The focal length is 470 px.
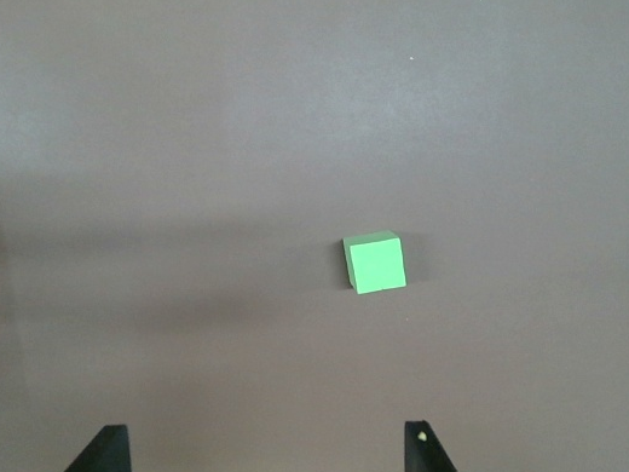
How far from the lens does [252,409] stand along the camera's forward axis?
63.8 cm

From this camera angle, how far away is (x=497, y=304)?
0.623 meters

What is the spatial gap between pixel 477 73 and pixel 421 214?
18.0cm

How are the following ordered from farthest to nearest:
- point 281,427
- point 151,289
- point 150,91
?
point 281,427 → point 151,289 → point 150,91

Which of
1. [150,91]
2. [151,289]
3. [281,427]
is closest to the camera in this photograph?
[150,91]

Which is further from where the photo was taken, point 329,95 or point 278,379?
point 278,379

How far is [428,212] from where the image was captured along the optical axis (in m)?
0.599

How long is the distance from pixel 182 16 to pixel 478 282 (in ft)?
1.611

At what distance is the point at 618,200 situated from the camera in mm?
604

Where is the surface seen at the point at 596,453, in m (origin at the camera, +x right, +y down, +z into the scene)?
(0.407, 0.313, 0.666)

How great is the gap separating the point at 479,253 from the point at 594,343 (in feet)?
0.686

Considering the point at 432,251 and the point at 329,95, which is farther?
the point at 432,251

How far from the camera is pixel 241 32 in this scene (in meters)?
0.555

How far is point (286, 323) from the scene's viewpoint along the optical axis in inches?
24.35

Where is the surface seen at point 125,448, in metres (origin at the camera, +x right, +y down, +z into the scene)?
(-0.060, 0.067, 0.142)

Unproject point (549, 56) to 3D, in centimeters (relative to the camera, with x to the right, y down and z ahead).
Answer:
(27.9, -21.3, 57.2)

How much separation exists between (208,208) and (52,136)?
20.9 centimetres

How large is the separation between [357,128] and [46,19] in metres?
0.387

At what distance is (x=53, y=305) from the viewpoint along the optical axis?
0.604 meters

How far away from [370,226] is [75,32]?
1.386 ft

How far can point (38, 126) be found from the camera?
56.5 centimetres

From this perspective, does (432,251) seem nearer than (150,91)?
No

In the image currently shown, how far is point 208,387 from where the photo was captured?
0.631 metres
